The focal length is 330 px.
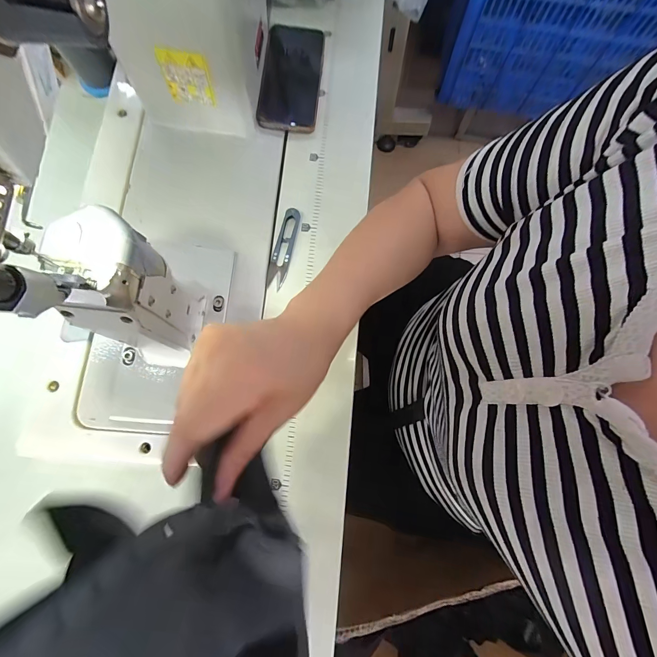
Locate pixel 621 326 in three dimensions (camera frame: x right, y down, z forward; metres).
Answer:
(0.152, -0.001, 0.170)

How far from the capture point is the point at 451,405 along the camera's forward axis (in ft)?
0.83

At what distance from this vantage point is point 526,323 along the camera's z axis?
207mm

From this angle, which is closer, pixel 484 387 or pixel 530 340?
pixel 530 340

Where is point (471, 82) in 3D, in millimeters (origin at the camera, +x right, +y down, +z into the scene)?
(483, -830, 1105)

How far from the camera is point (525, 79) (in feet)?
3.44

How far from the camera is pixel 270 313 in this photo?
387 millimetres

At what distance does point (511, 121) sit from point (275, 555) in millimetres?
1544

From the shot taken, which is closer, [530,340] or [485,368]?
[530,340]

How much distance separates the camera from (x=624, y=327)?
0.17 meters

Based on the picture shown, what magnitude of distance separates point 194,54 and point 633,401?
0.44 meters

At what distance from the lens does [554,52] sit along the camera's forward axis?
96.6 centimetres

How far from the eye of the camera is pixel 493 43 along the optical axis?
975 millimetres

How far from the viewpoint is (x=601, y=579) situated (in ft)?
0.54

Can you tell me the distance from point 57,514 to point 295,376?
0.18 m

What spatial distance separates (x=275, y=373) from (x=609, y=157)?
227 millimetres

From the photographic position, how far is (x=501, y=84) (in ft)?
3.52

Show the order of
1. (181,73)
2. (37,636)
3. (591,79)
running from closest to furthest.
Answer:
(37,636)
(181,73)
(591,79)

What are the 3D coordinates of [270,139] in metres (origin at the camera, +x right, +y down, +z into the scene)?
(-0.076, -0.247, 0.429)

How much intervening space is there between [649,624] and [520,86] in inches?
54.75

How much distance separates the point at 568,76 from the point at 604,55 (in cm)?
9.1

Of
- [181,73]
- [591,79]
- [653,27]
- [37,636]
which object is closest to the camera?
[37,636]
